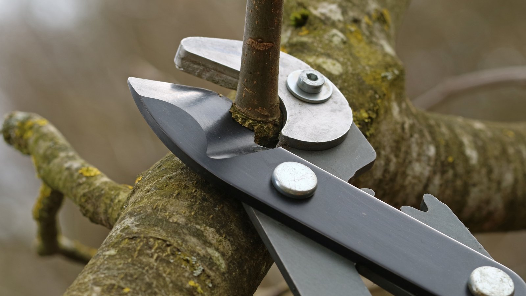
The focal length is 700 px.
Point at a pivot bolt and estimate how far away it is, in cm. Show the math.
Pixel: (294, 180)
Edges: (272, 172), (316, 187)
Size in pixels = √((316 - 272)² + (187 - 172)²) = 46 px
True size ≈ 1.4 cm
Distance = focal length × true size / size in pixels = 700 × 1.4 / 46 = 21.3 cm
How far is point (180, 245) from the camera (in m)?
0.19
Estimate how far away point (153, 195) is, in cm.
20.5
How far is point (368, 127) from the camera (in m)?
0.27
